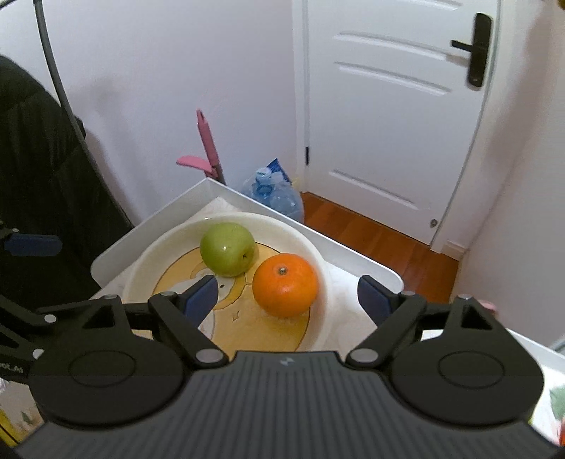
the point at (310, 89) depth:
1099 mm
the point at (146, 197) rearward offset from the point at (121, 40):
301 mm
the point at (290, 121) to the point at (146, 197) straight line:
773 mm
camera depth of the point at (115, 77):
508 mm
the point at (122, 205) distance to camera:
698 mm
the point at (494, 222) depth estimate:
772 mm
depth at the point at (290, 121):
1221 mm
